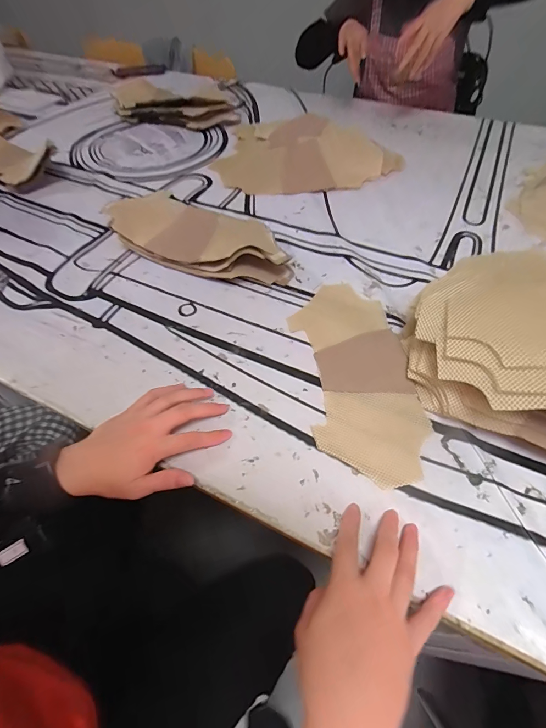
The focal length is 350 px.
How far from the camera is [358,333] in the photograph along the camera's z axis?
510mm

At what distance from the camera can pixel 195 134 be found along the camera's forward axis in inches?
40.66

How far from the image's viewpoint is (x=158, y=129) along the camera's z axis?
1075 millimetres

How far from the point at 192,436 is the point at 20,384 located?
27.8 centimetres

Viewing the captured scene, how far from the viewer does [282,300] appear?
1.892 feet

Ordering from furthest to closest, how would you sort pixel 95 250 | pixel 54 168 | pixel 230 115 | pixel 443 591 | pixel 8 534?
pixel 230 115, pixel 54 168, pixel 95 250, pixel 8 534, pixel 443 591

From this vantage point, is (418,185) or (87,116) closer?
(418,185)

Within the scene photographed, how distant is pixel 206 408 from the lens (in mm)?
434

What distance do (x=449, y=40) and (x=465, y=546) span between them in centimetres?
129.5

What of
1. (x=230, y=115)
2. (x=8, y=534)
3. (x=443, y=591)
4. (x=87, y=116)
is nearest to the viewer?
(x=443, y=591)

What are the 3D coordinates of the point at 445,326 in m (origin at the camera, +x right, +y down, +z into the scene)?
(0.190, -0.042, 0.390)

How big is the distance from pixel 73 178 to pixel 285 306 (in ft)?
2.380

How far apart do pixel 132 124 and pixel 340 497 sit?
4.101 feet

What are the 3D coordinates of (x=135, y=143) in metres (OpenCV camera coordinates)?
(-0.380, -0.611, 0.976)

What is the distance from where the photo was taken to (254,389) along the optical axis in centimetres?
47.6

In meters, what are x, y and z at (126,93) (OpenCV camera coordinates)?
(-0.531, -0.977, 1.276)

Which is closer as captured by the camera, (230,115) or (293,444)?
(293,444)

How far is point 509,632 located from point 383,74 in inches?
56.45

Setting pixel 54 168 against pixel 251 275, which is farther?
pixel 54 168

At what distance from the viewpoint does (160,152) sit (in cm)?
95.9

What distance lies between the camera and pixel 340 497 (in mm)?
387

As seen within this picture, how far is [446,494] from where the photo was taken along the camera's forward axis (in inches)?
15.16

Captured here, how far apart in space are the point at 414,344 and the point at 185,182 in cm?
68.7
